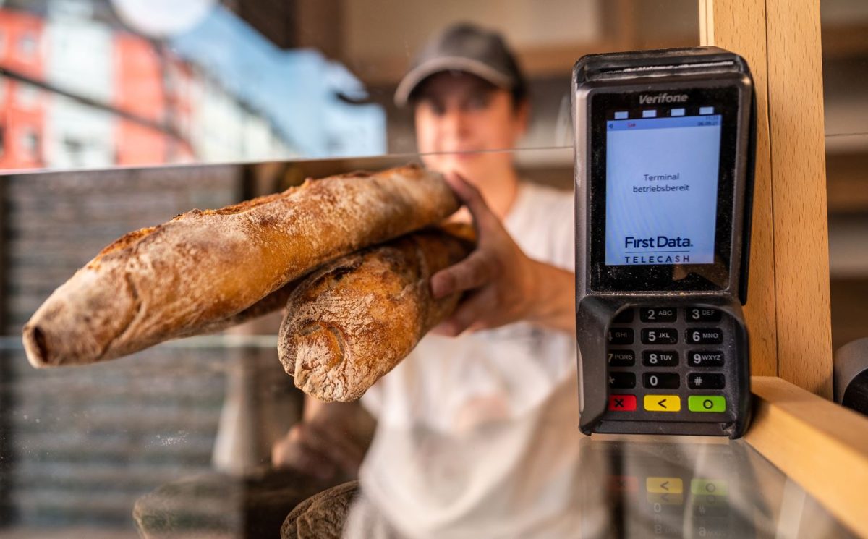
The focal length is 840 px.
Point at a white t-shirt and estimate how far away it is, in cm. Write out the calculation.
Pixel: (490, 353)
Opposite edges: (430, 426), (572, 197)
Size in the image = sqrt((572 - 430)**2 + (426 - 197)**2) = 269 px
True size ~ 46.9 cm
Distance from the camera = focal length * true size / size in the image = 840 * 46.9 / 269 = 146.5 cm
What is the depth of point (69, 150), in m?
1.59
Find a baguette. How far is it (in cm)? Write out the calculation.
Pixel: (225, 263)
Opposite edges: (23, 339), (440, 179)
Size in the image = sqrt((440 - 23)**2 + (339 - 179)**2) = 447 px
True size ~ 31.9 cm
Distance from the camera = focal length * true size / size in the image = 840 * 31.9 / 447 = 59.9 cm
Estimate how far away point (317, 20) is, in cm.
160.1
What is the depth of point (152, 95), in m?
1.69
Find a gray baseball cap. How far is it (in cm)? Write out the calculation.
Pixel: (464, 59)
Opposite edges: (411, 66), (511, 53)
Size in the image = sqrt((511 - 411)**2 + (66 - 53)**2) = 101 px
True size ~ 18.5 cm
Distance from the camera = focal length * true size / size in the image = 840 * 18.5 / 101 = 153.9 cm
